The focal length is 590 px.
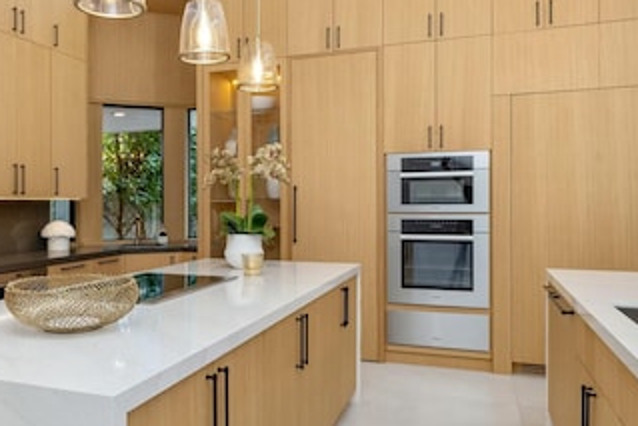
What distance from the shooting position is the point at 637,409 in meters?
1.56

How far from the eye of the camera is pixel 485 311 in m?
4.43

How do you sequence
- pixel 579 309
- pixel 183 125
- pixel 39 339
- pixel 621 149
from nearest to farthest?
1. pixel 39 339
2. pixel 579 309
3. pixel 621 149
4. pixel 183 125

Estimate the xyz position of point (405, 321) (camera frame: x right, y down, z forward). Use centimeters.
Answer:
(61, 80, 455)

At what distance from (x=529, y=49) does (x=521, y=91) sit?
11.3 inches

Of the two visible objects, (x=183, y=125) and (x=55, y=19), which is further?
(x=183, y=125)

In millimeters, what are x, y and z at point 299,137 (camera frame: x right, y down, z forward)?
(-184, -604, 4712)

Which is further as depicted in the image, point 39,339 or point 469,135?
point 469,135

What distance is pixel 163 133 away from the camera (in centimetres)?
549

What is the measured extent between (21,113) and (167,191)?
1743 millimetres

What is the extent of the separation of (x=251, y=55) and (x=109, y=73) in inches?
97.0

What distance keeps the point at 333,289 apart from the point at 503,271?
193cm

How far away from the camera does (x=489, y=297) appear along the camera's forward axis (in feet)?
14.5

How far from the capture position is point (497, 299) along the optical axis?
173 inches

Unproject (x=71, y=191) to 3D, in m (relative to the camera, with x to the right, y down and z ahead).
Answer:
(-2.02, -0.18, 4.54)

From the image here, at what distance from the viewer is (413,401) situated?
368 centimetres

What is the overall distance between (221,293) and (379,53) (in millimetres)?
2880

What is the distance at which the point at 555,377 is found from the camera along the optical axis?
3.07 metres

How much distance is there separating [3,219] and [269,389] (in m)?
3.26

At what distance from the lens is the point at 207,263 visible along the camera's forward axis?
3.27 meters

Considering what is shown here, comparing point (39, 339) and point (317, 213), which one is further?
point (317, 213)

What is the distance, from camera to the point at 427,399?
3.73 meters

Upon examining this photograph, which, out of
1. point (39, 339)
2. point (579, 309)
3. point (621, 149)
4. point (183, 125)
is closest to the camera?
point (39, 339)
